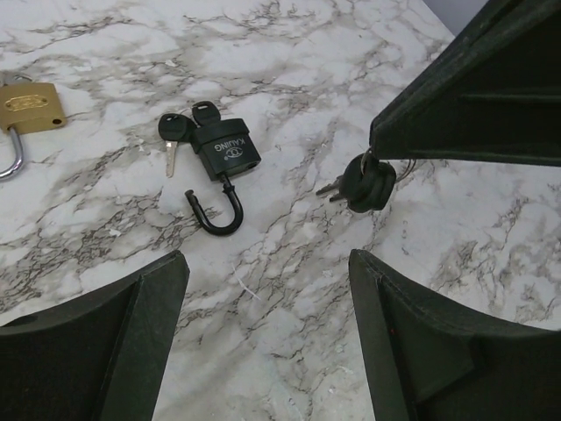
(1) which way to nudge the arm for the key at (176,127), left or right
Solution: Left.
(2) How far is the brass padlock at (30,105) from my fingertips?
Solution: 27.2 cm.
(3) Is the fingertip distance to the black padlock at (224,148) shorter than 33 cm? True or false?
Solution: True.
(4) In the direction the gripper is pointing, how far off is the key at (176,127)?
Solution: 19.2 cm.
